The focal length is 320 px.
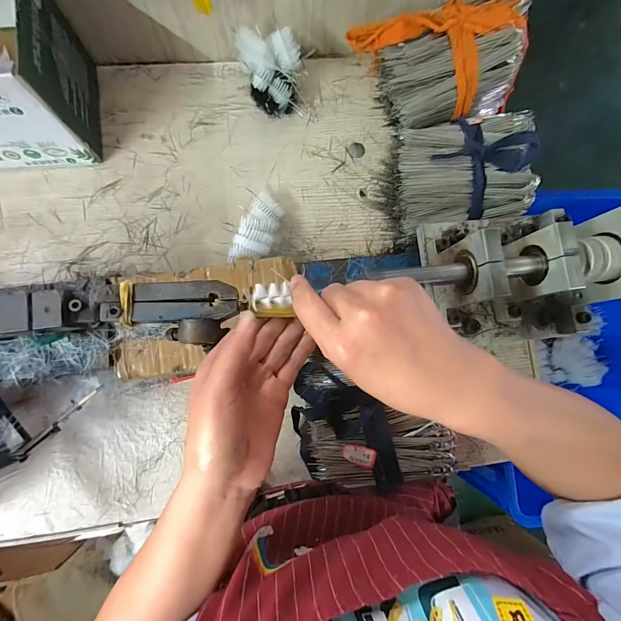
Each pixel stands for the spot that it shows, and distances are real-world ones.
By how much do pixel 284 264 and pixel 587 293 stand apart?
1.067ft

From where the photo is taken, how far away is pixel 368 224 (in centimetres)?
45.2

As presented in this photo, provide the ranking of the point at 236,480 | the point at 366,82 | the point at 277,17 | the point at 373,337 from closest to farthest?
1. the point at 373,337
2. the point at 236,480
3. the point at 277,17
4. the point at 366,82

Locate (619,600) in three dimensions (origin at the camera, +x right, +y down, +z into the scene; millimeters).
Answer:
(181, 170, 189)

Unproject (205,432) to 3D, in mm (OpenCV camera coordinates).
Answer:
(-69, 81, 213)

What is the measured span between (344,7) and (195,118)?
244 millimetres

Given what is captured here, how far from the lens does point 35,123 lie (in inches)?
13.91

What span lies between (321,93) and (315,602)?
0.562 metres

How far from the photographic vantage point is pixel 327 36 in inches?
17.93

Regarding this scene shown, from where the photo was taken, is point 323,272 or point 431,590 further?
point 323,272

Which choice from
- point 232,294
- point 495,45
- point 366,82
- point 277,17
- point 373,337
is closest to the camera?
point 373,337

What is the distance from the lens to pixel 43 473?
385 mm

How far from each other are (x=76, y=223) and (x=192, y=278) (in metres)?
0.189

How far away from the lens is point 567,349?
28.45 inches

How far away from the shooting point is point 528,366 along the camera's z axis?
1.456 ft

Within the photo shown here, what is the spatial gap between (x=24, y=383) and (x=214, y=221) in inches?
11.05

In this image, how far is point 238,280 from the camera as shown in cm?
38.1

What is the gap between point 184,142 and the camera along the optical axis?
1.464 ft

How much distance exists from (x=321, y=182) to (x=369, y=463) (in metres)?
0.366

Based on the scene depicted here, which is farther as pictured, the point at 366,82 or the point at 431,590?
the point at 366,82

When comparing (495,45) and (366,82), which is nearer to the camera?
(495,45)

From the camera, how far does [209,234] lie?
0.434 metres

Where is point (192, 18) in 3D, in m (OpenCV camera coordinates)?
(-0.150, -0.372, 0.412)
